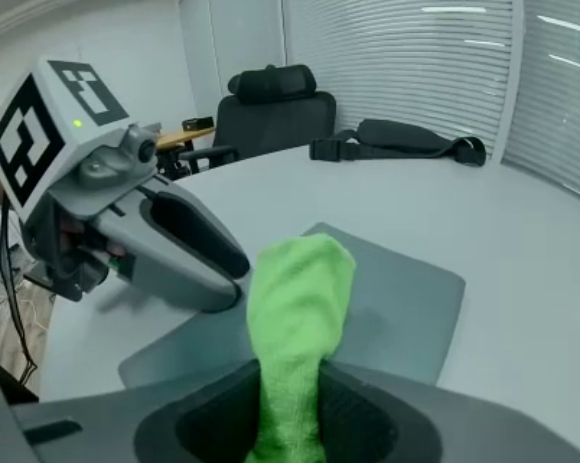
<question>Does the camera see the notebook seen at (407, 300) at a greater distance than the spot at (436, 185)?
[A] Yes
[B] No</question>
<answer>[B]</answer>
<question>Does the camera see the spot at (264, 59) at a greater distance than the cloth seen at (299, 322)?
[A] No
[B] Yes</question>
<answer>[B]</answer>
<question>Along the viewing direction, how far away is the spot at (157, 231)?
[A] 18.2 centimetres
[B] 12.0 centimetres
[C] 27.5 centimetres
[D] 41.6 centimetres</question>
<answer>[B]</answer>
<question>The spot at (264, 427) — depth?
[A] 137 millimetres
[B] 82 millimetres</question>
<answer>[B]</answer>
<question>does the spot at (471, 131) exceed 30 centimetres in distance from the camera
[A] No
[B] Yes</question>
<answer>[B]</answer>
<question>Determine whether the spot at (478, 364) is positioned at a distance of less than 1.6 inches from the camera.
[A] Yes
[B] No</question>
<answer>[B]</answer>
